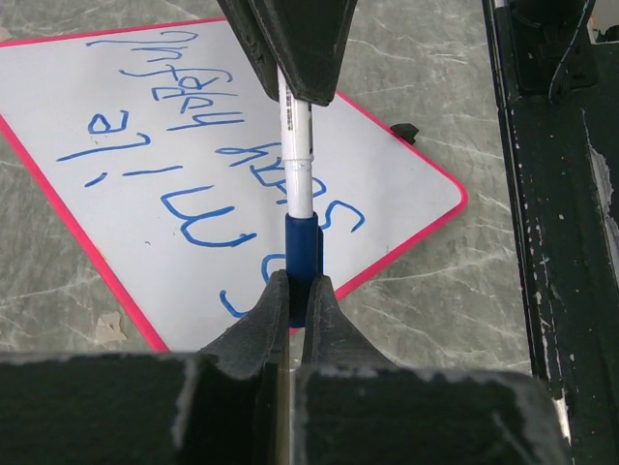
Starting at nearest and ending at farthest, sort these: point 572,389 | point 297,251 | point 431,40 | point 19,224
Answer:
1. point 297,251
2. point 572,389
3. point 431,40
4. point 19,224

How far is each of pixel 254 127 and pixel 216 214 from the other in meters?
0.107

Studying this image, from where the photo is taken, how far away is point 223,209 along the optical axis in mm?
285

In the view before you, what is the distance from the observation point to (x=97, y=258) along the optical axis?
24.1 centimetres

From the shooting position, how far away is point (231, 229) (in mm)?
275

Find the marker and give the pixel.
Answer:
[300,164]

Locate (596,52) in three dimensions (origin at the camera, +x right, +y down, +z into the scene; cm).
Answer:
(28.1, -17.6, 39.6)

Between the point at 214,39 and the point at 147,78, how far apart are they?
11.0 centimetres

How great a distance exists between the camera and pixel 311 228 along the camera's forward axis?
13.6 cm

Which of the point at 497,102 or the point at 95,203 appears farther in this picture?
the point at 497,102

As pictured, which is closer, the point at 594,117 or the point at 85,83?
the point at 85,83

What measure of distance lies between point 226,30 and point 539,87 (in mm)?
331

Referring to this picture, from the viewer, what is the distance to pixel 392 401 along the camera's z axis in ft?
0.106

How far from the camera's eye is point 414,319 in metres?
0.357

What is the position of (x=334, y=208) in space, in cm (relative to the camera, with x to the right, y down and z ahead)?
(1.8, -1.7, 30.7)

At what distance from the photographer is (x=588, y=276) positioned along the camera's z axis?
33.3 centimetres

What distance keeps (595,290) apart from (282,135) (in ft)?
1.052

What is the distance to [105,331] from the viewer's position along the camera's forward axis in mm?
422
